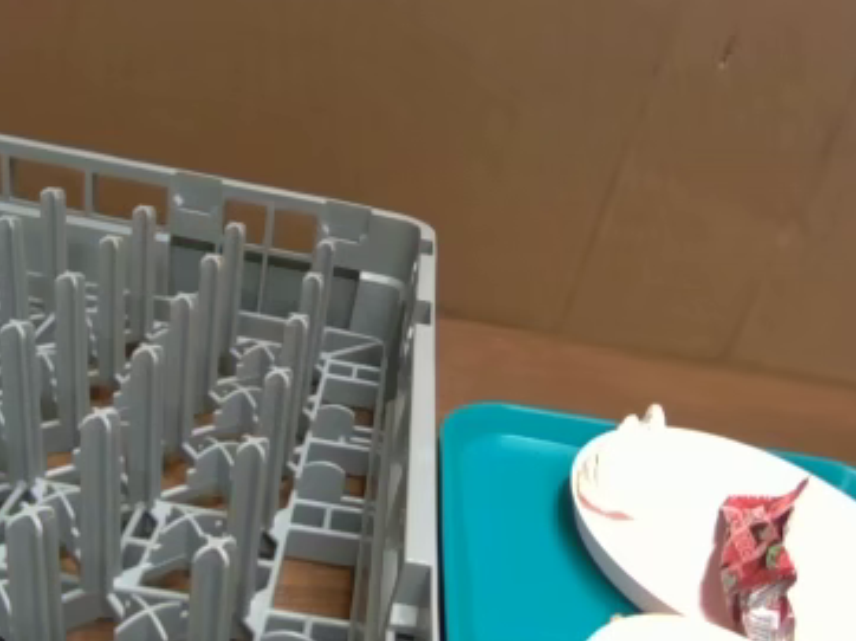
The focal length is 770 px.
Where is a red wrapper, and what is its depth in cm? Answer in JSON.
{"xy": [757, 573], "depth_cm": 33.5}
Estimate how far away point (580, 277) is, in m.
0.60
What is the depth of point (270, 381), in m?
0.30
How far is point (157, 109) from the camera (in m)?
0.55
